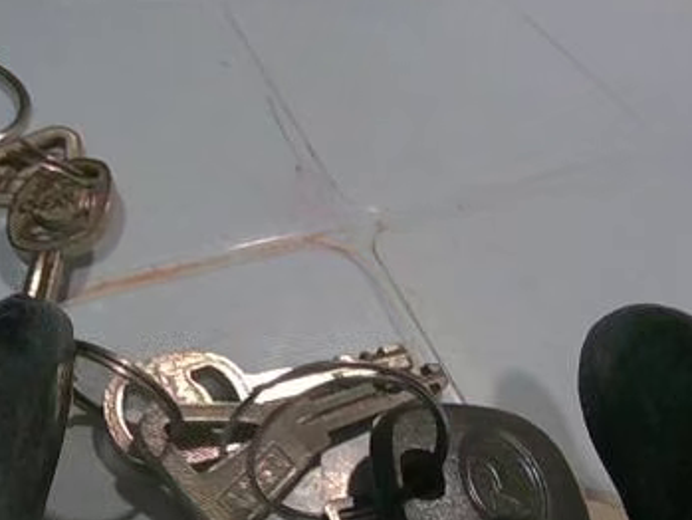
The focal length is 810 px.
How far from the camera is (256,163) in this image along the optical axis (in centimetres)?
18.3

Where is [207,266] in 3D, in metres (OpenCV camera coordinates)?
(-0.027, 0.001, 0.153)

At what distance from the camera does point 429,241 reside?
0.581 ft

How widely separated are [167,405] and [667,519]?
0.07 m

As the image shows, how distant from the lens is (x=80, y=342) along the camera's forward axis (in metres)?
0.13

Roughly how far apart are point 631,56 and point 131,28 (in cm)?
16.5

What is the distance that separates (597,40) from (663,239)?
0.11m

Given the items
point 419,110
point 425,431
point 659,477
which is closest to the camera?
point 659,477

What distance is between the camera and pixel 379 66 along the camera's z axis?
234mm

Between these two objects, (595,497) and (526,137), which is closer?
(595,497)

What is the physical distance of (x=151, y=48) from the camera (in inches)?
8.30

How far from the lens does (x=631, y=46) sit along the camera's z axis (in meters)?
0.29

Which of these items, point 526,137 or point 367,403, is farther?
point 526,137

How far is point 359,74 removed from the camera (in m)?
0.23

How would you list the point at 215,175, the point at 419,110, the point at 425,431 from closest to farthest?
the point at 425,431, the point at 215,175, the point at 419,110

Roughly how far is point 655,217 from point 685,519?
133mm

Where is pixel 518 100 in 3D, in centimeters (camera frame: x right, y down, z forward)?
(4.8, -4.5, 23.7)

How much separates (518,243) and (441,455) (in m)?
0.08

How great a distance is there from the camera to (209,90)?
20.2cm

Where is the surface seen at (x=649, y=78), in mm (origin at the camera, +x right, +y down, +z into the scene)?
(95, -58, 270)

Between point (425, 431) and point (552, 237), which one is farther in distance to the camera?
point (552, 237)

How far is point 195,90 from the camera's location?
7.88 inches
